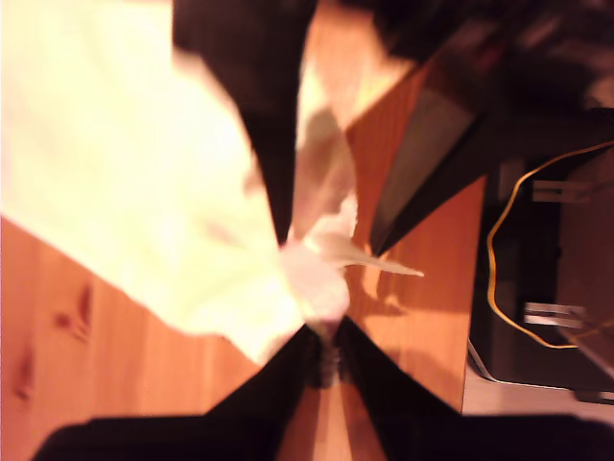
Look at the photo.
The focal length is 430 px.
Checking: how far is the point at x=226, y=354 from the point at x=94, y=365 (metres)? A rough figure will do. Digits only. 0.11
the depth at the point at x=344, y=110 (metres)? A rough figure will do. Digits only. 0.30
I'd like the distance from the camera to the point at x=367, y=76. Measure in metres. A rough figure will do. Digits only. 0.29
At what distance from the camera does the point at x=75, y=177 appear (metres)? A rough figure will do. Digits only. 0.31
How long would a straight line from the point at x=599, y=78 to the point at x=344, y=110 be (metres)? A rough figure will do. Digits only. 0.19
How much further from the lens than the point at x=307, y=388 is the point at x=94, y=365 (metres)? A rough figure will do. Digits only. 0.23
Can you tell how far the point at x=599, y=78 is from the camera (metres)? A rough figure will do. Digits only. 0.12
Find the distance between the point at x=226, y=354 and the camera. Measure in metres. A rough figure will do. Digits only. 0.31
